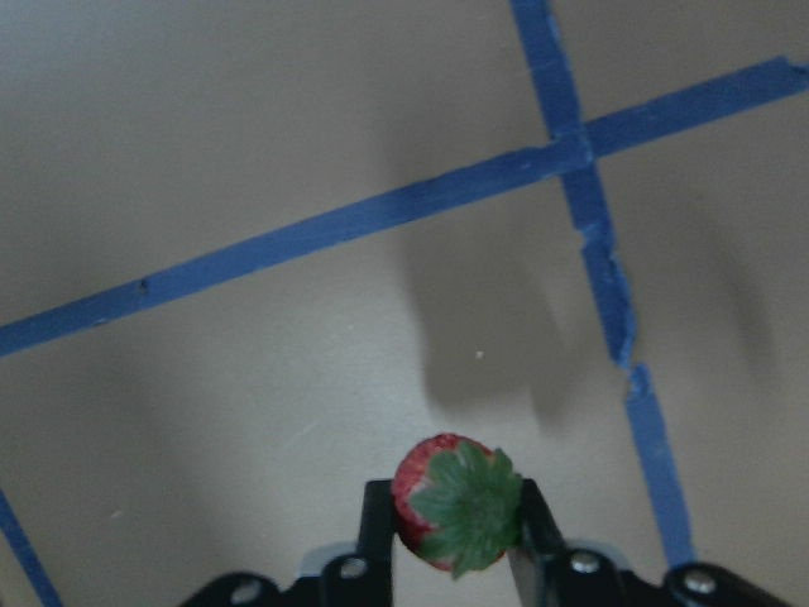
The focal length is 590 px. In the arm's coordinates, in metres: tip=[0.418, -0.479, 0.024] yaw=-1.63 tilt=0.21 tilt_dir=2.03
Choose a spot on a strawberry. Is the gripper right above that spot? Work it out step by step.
Strawberry: pixel (456, 487)
Going straight down, the gripper lands at: (450, 516)
Offset right in the image ~ 0.004 m
Offset up in the image ~ 0.021 m
Image right, in the arm's axes = (cos(yaw), sin(yaw)) = (cos(-1.63), sin(-1.63)) = (-0.059, -0.998)
Image up, in the arm's axes = (-sin(yaw), cos(yaw)) = (0.998, -0.059)
Move = offset right * image right + offset up * image up = 0.004 * (-0.059, -0.998) + 0.021 * (0.998, -0.059) = (0.021, -0.005) m
Target = tip + move = (0.418, -0.479) + (0.021, -0.005) = (0.439, -0.484) m
Length of the move = sqrt(0.021**2 + (-0.005)**2) = 0.022 m
Lined up (within 0.02 m)? 0.022 >= 0.02, so no
